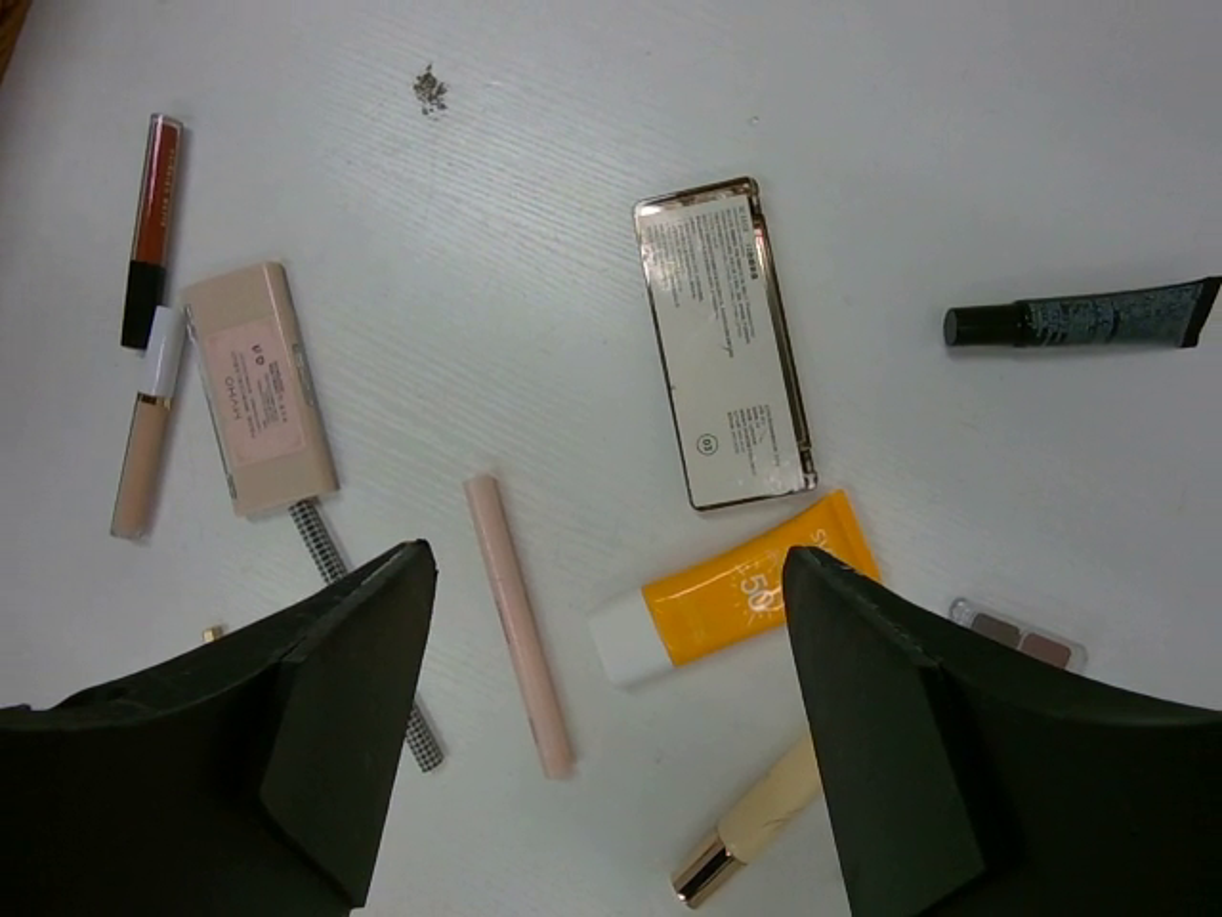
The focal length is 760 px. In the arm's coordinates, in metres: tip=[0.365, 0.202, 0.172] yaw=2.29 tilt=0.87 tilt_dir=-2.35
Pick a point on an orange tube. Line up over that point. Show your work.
Orange tube: at (736, 597)
Spot straight below the gripper: (647, 511)
Gap right in the image ≈ 0.035 m
Gap up in the image ≈ -0.032 m
Image right, in the arm's axes = (cos(yaw), sin(yaw)) = (cos(2.29), sin(2.29)) = (-0.659, 0.752)
Image up, in the arm's axes = (-sin(yaw), cos(yaw)) = (-0.752, -0.659)
Move = gap right × image right + gap up × image up = 0.035 × (-0.659, 0.752) + (-0.032) × (-0.752, -0.659) = (0.001, 0.047) m
Goal = tip + move = (0.365, 0.202) + (0.001, 0.047) = (0.366, 0.249) m
Distance to move = √(0.001² + 0.047²) = 0.047 m
Lined up to begin with (within 0.02 m)? 0.047 ≥ 0.02, so no
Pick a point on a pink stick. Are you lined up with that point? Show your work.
Pink stick: at (518, 621)
Spot straight below the gripper: (647, 511)
Gap right in the image ≈ -0.054 m
Gap up in the image ≈ -0.045 m
Image right, in the arm's axes = (cos(yaw), sin(yaw)) = (cos(2.29), sin(2.29)) = (-0.659, 0.752)
Image up, in the arm's axes = (-sin(yaw), cos(yaw)) = (-0.752, -0.659)
Move = gap right × image right + gap up × image up = -0.054 × (-0.659, 0.752) + (-0.045) × (-0.752, -0.659) = (0.069, -0.011) m
Goal = tip + move = (0.365, 0.202) + (0.069, -0.011) = (0.434, 0.191) m
Distance to move = √(0.069² + (-0.011)²) = 0.070 m
Lined up (within 0.02 m)? 0.070 ≥ 0.02, so no
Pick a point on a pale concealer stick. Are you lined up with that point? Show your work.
Pale concealer stick: at (147, 425)
Spot straight below the gripper: (647, 511)
Gap right in the image ≈ -0.219 m
Gap up in the image ≈ 0.039 m
Image right, in the arm's axes = (cos(yaw), sin(yaw)) = (cos(2.29), sin(2.29)) = (-0.659, 0.752)
Image up, in the arm's axes = (-sin(yaw), cos(yaw)) = (-0.752, -0.659)
Move = gap right × image right + gap up × image up = -0.219 × (-0.659, 0.752) + 0.039 × (-0.752, -0.659) = (0.115, -0.190) m
Goal = tip + move = (0.365, 0.202) + (0.115, -0.190) = (0.480, 0.012) m
Distance to move = √(0.115² + (-0.190)²) = 0.222 m
Lined up (within 0.02 m)? 0.222 ≥ 0.02, so no
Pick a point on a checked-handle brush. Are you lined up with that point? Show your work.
Checked-handle brush: at (325, 545)
Spot straight below the gripper: (647, 511)
Gap right in the image ≈ -0.140 m
Gap up in the image ≈ -0.014 m
Image right, in the arm's axes = (cos(yaw), sin(yaw)) = (cos(2.29), sin(2.29)) = (-0.659, 0.752)
Image up, in the arm's axes = (-sin(yaw), cos(yaw)) = (-0.752, -0.659)
Move = gap right × image right + gap up × image up = -0.140 × (-0.659, 0.752) + (-0.014) × (-0.752, -0.659) = (0.103, -0.096) m
Goal = tip + move = (0.365, 0.202) + (0.103, -0.096) = (0.468, 0.106) m
Distance to move = √(0.103² + (-0.096)²) = 0.141 m
Lined up (within 0.02 m)? 0.141 ≥ 0.02, so no
